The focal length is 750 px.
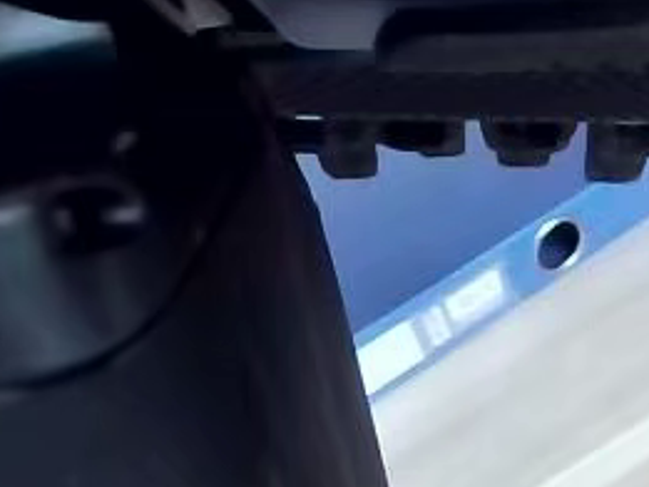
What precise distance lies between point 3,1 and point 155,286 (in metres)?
0.025

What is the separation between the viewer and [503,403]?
0.872ft

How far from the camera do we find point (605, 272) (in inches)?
11.64

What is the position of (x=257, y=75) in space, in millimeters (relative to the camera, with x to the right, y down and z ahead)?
(-6, -15, 73)

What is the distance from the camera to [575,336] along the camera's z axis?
0.276 metres

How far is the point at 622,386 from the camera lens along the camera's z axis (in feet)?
0.821

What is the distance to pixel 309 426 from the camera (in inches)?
2.52

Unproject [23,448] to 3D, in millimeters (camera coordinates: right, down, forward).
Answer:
(-19, 13, 50)

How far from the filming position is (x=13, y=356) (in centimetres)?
4.8

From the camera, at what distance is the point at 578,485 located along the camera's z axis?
0.234 m

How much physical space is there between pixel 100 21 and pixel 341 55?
0.83 inches

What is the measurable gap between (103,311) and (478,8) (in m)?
0.035

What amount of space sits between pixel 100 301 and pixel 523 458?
8.78 inches

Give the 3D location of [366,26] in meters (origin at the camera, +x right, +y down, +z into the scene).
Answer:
(0.004, -0.017, 0.061)

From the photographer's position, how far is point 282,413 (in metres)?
0.060

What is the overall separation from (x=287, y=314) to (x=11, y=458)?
2.3 cm

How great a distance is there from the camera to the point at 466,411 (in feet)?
0.889

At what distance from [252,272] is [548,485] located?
20.6cm
